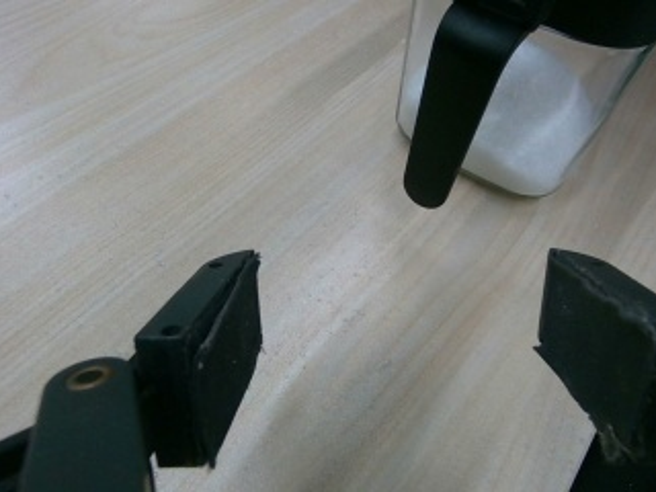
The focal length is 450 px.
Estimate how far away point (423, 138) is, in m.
0.127
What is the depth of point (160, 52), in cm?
20.7
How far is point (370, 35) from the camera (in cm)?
22.4
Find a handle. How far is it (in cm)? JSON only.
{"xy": [486, 25], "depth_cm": 10.5}
